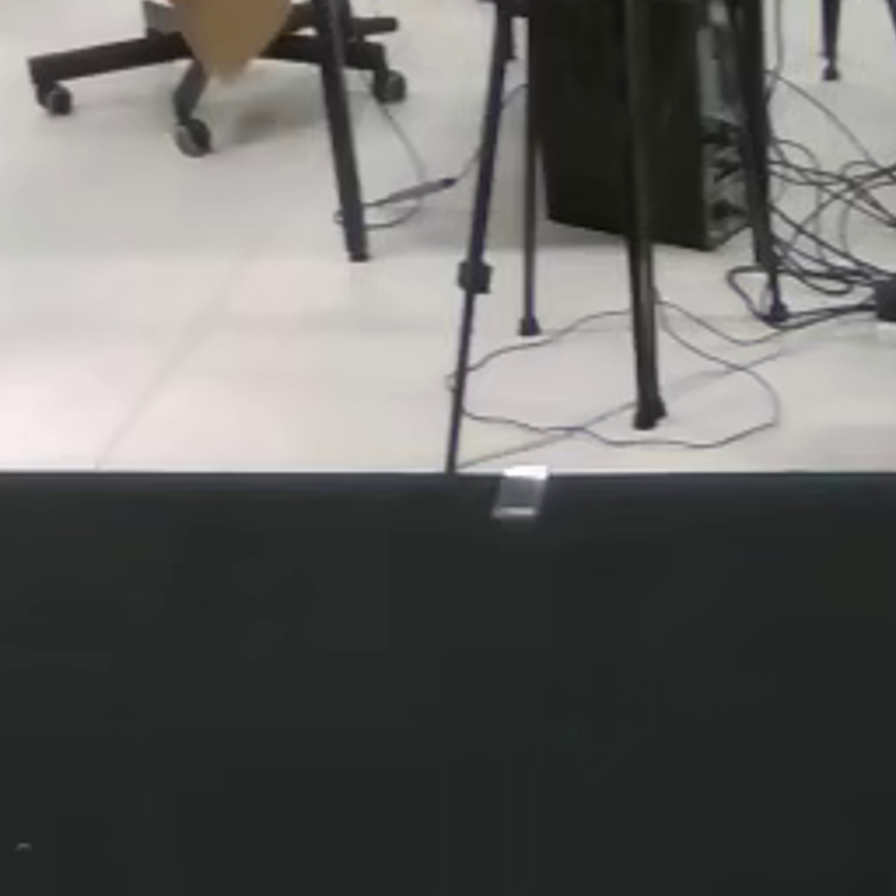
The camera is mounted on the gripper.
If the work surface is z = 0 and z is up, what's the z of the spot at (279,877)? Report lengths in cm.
roughly 0.0 centimetres
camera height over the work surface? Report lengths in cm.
roughly 40.7 centimetres
